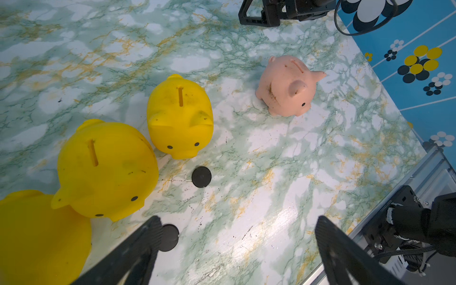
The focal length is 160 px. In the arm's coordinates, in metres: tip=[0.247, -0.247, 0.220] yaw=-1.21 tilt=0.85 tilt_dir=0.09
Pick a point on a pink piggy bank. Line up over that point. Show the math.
Pink piggy bank: at (287, 85)
Where the gripper would land: (202, 204)
Error right in the picture ≈ 0.129 m
Error up in the picture ≈ 0.187 m
Picture right, in the arm's axes = (cos(yaw), sin(yaw)) = (cos(-1.21), sin(-1.21)) = (0.353, -0.936)
Picture up, in the arm's axes = (-sin(yaw), cos(yaw)) = (0.936, 0.353)
Move = error right × picture right + error up × picture up = 0.129 × (0.353, -0.936) + 0.187 × (0.936, 0.353) = (0.221, -0.055) m
Goal = tip + move = (0.247, -0.247) + (0.221, -0.055) = (0.468, -0.302) m
Length of the move = √(0.221² + (-0.055)²) = 0.228 m
Lined up to begin with (within 0.02 m)? 0.228 ≥ 0.02, so no
